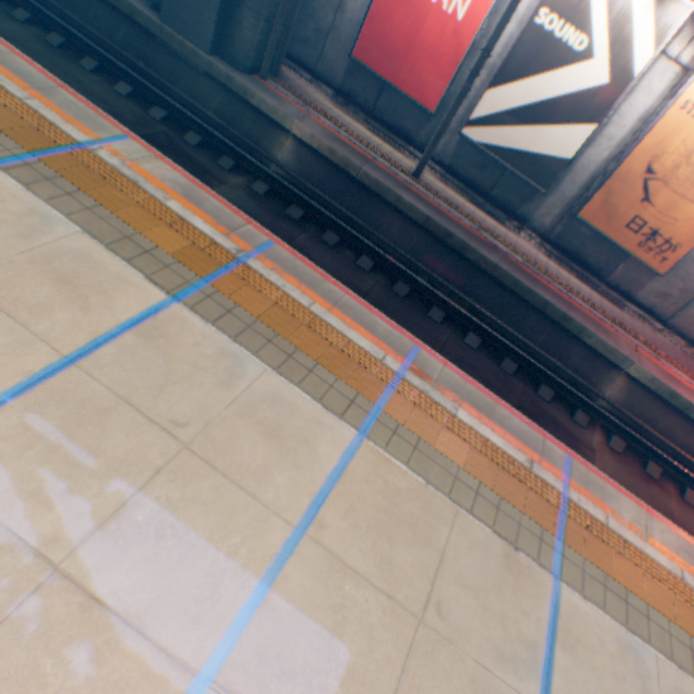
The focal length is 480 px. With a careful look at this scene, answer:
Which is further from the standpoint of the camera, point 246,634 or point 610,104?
point 610,104

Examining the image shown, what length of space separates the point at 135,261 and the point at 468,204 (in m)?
9.41

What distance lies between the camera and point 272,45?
474 inches

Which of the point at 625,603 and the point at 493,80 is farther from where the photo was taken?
the point at 493,80

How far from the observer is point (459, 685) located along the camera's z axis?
450cm

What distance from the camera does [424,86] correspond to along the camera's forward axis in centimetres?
1212

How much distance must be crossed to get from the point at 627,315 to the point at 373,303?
7466 mm

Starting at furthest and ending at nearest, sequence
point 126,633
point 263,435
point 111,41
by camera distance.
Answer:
1. point 111,41
2. point 263,435
3. point 126,633

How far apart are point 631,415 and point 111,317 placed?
11.3m

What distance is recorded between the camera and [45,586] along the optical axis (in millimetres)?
3772

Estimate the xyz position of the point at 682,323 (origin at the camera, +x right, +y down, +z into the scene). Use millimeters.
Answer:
(9188, -639, 12706)

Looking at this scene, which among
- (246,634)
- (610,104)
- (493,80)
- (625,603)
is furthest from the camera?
(493,80)

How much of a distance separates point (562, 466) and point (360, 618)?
440 cm

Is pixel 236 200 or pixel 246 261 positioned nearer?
pixel 246 261

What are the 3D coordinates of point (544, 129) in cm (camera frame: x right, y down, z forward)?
(476, -518, 1141)

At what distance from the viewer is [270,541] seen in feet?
15.4

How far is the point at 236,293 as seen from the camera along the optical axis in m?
6.89

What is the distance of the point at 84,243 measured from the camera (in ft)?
20.7

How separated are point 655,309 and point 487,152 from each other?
20.7 feet

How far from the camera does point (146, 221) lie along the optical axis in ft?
23.3

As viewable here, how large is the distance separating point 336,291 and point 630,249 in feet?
27.6

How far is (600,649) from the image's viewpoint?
17.7 ft

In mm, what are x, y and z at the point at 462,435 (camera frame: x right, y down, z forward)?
(1697, 1296, 6881)
